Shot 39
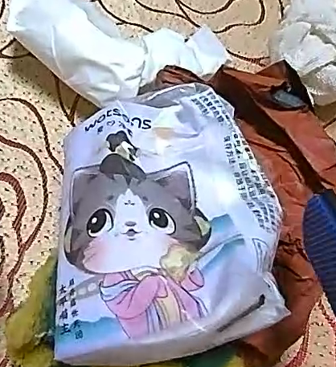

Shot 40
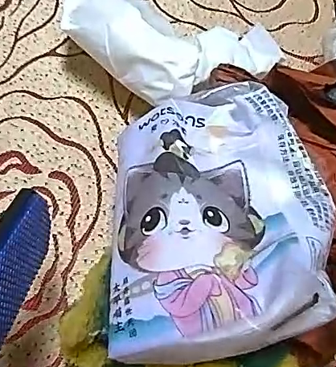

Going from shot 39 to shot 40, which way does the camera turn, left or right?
Left
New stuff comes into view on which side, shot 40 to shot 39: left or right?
Right
